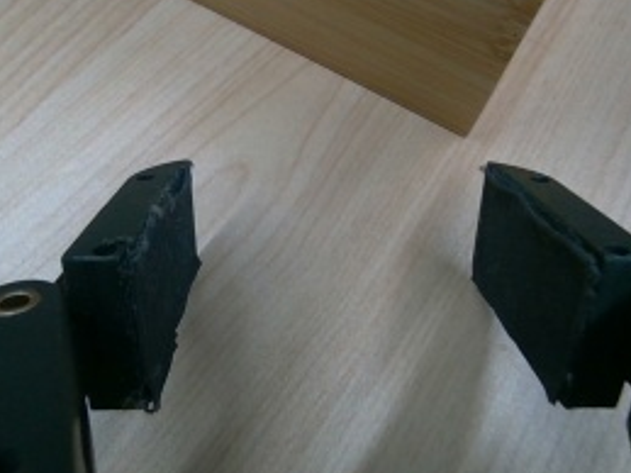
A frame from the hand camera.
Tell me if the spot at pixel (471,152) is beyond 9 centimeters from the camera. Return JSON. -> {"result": true}
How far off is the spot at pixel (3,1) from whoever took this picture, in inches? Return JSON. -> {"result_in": 5.2}
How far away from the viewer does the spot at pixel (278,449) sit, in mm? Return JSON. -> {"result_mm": 93}
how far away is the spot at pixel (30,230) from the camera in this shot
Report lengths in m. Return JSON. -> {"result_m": 0.106}
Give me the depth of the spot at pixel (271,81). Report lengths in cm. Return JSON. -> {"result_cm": 12.7}
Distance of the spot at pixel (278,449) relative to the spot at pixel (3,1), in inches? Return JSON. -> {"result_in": 5.1}
